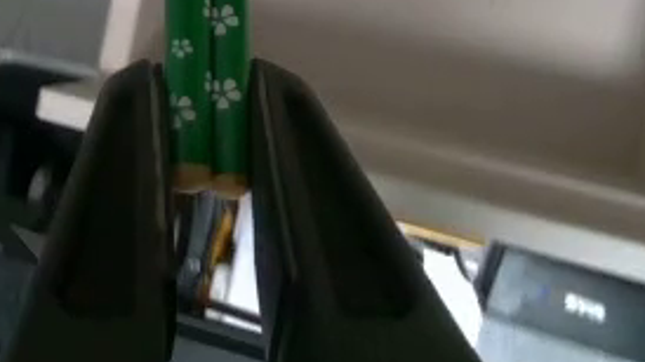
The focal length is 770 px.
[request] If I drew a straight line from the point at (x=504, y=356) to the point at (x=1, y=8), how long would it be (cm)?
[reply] 69 centimeters.
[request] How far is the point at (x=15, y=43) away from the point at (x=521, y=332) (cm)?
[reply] 66 centimeters.
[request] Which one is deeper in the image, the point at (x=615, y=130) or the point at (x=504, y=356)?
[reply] The point at (x=504, y=356).
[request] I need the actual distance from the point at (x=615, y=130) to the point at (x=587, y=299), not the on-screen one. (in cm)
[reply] 38 centimeters.
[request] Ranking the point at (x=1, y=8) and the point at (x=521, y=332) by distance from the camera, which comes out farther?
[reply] The point at (x=521, y=332).
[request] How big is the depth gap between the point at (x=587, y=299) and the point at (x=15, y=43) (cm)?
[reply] 19 centimeters.
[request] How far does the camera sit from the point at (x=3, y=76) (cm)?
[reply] 72 centimeters.
